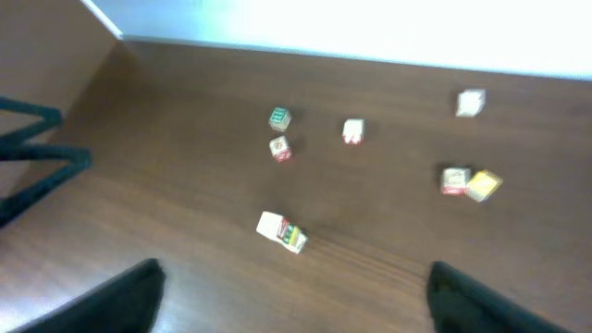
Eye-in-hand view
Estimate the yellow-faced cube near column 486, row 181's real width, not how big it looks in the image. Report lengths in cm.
approximately 3.3 cm
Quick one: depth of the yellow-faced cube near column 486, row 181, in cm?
approximately 44.9 cm
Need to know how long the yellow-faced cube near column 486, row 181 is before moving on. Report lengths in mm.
approximately 47 mm
